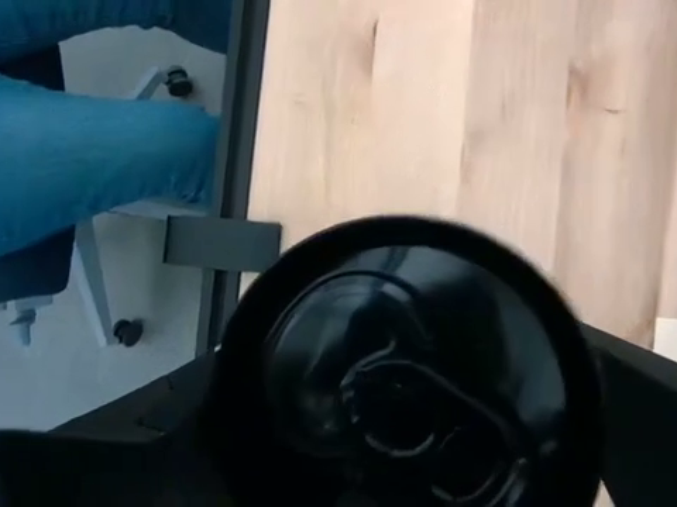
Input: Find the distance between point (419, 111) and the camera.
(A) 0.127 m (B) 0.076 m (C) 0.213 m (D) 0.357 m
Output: (C) 0.213 m
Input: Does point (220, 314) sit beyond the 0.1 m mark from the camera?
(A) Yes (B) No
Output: (A) Yes
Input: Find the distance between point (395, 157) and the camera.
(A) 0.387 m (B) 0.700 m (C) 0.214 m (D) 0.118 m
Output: (C) 0.214 m
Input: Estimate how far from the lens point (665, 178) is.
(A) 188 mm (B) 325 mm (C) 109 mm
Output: (A) 188 mm
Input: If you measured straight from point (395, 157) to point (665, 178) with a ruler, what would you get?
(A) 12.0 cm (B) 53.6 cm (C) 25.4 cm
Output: (A) 12.0 cm
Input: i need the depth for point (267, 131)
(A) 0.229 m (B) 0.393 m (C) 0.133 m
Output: (A) 0.229 m
